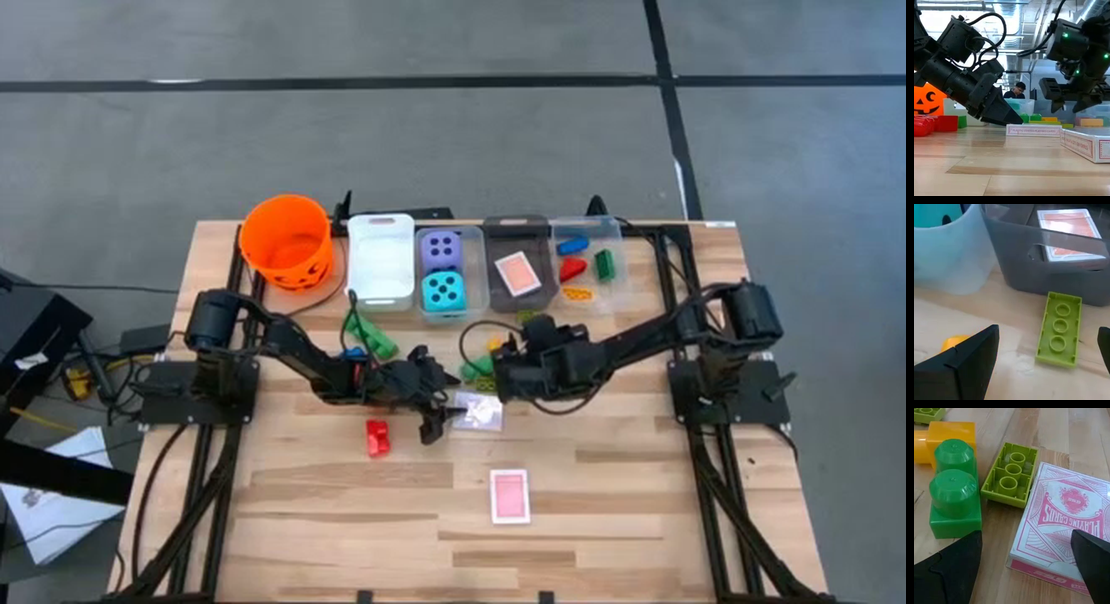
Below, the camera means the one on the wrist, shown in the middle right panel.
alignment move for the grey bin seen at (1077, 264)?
2.3 centimetres right; 3.6 centimetres up.
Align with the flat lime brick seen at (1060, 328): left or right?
Right.
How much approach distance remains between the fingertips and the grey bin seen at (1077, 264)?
Roughly 4.2 centimetres.
